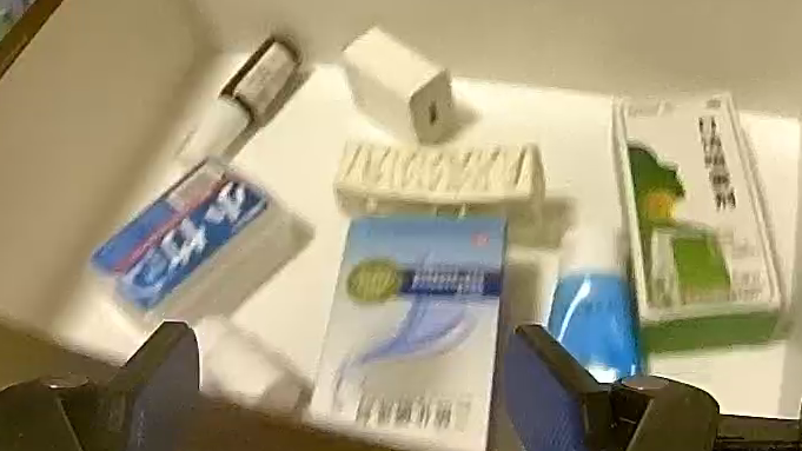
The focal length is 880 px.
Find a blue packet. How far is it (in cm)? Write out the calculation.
Position in the image: (196, 249)
Opposite edges: (131, 310), (266, 190)
Span in pixels = √((266 − 131)² + (310 − 190)²) = 181 px
True span ≈ 7.9 cm
Depth = focal length × true span ÷ span in pixels = 880 × 7.9 ÷ 181 = 38.4 cm
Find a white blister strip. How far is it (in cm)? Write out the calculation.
Position in the image: (437, 172)
Opposite edges: (335, 177), (543, 179)
Span in pixels = √((543 − 335)² + (179 − 177)²) = 208 px
True span ≈ 8.6 cm
Depth = focal length × true span ÷ span in pixels = 880 × 8.6 ÷ 208 = 36.4 cm
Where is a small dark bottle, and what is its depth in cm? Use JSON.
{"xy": [254, 84], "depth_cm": 45.7}
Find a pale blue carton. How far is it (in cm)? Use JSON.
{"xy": [425, 331], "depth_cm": 31.4}
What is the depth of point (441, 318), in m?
0.317
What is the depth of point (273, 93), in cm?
46.6
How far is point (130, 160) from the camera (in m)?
0.457
